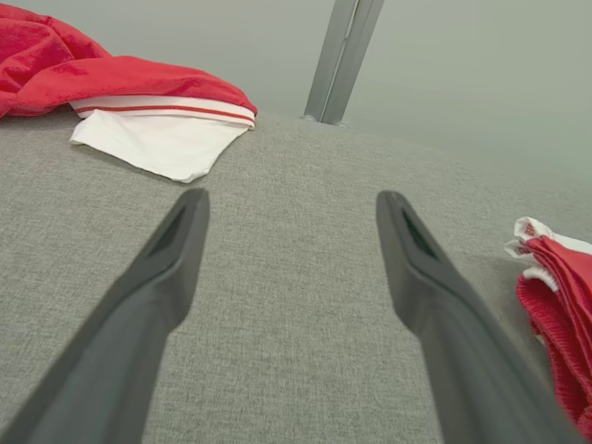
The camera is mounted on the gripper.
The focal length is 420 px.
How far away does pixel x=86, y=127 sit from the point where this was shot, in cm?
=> ~29.3 cm
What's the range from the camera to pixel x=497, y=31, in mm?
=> ~674 mm
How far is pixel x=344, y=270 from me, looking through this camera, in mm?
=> ~265 mm
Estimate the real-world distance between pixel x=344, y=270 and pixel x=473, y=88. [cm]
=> ~61.1 cm
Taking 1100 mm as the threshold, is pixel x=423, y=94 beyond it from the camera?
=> nope
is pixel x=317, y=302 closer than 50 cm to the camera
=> yep
